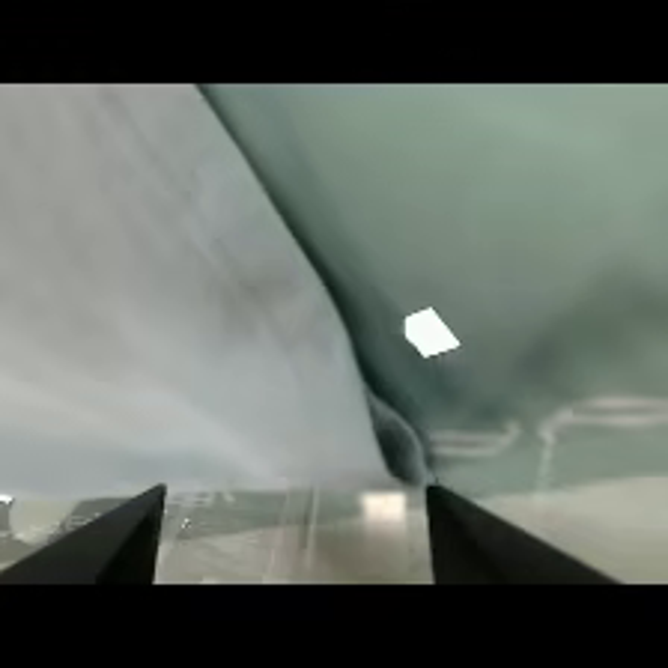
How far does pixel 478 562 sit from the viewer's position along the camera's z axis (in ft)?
0.518

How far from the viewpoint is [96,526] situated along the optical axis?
0.525 feet

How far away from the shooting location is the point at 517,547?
149mm

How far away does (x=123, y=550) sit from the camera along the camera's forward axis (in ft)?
0.513

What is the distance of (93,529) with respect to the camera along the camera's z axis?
158 millimetres
